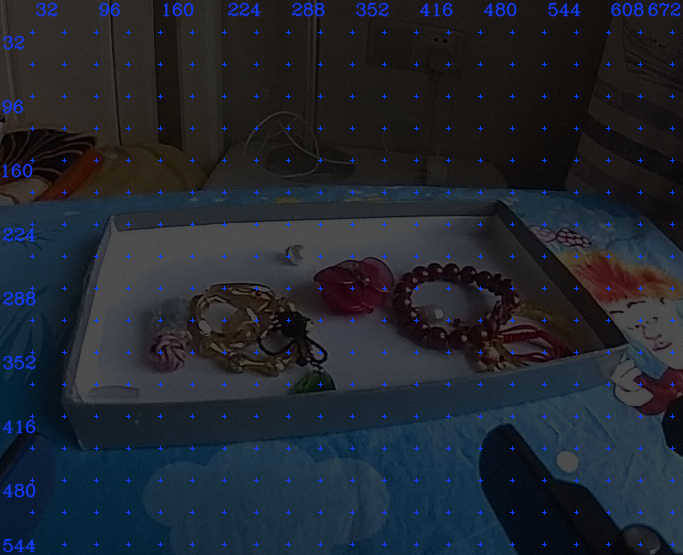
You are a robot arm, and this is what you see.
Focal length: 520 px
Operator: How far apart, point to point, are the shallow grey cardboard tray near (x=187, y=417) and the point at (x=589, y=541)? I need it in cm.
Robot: 16.7 cm
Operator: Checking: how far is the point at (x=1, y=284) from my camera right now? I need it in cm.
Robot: 28.1 cm
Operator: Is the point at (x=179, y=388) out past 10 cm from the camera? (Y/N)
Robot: Y
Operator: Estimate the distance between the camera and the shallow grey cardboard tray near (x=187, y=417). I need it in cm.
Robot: 19.9 cm
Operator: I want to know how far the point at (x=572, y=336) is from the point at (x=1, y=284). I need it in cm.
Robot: 36.3 cm
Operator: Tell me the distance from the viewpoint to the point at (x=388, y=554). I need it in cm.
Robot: 18.2 cm
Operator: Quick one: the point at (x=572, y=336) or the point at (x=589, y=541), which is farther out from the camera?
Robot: the point at (x=572, y=336)
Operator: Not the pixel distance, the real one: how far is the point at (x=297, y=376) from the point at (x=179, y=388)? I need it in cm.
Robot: 5.9 cm
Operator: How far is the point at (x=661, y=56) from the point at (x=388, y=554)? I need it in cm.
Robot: 68.4 cm
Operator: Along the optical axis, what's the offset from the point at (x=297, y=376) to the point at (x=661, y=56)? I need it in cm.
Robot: 29.3 cm
